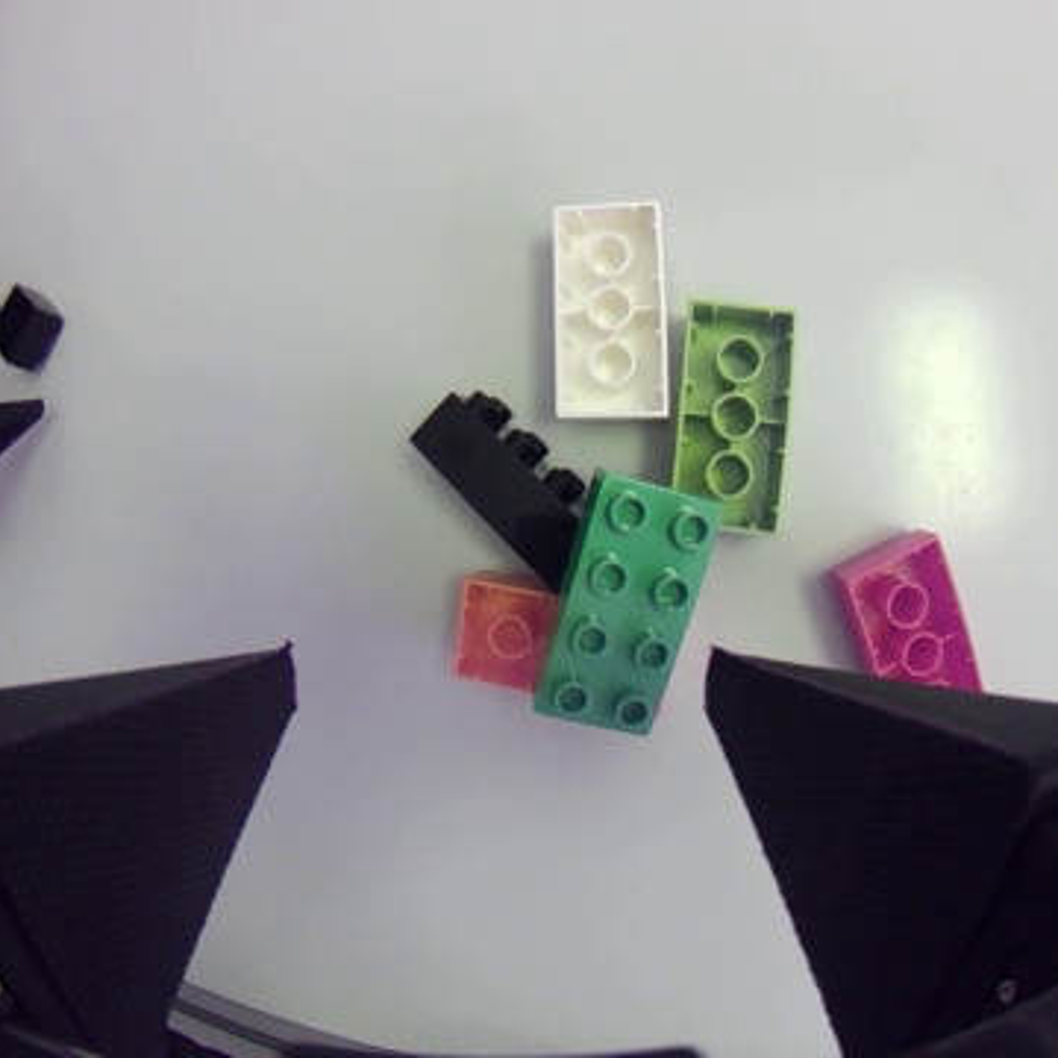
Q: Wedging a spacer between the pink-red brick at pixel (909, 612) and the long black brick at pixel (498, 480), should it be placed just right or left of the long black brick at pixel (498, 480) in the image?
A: right
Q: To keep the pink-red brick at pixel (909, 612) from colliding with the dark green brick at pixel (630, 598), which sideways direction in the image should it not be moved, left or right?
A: left
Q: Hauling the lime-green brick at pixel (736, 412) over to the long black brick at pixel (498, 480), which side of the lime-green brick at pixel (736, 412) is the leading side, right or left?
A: left
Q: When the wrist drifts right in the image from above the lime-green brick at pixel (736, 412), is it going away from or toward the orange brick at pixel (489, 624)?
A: away from
